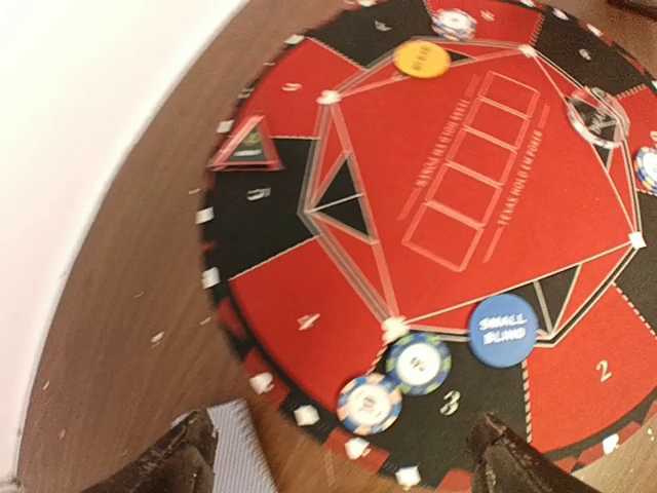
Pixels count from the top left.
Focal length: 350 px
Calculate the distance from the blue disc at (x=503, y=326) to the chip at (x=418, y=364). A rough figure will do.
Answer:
It's about 0.06 m.
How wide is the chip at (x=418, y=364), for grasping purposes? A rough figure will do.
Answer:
Probably around 0.04 m.
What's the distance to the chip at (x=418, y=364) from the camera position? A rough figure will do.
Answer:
The depth is 0.21 m.
